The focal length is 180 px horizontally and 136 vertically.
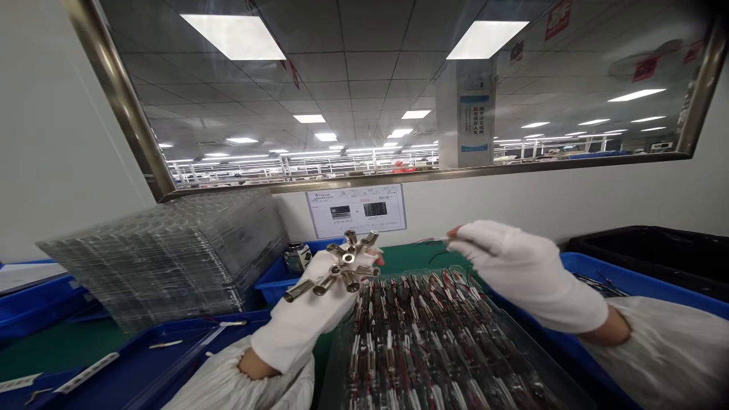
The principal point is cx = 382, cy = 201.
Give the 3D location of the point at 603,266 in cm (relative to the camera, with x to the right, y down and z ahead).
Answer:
(44.7, 17.6, 36.5)

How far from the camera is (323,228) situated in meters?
0.61

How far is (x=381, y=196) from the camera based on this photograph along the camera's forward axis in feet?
1.98

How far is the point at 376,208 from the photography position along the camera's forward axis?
2.019 ft

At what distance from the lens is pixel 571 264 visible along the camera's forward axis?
0.41 metres

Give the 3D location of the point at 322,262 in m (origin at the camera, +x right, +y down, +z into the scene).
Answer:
(-0.055, 0.070, 0.157)

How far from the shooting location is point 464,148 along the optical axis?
2548 millimetres

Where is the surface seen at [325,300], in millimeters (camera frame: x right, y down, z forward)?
(-44, 96, 131)

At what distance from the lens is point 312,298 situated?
5.21 inches

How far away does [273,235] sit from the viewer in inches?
19.30

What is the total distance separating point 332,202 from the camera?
1.937 ft

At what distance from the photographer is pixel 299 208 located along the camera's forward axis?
1.911 ft
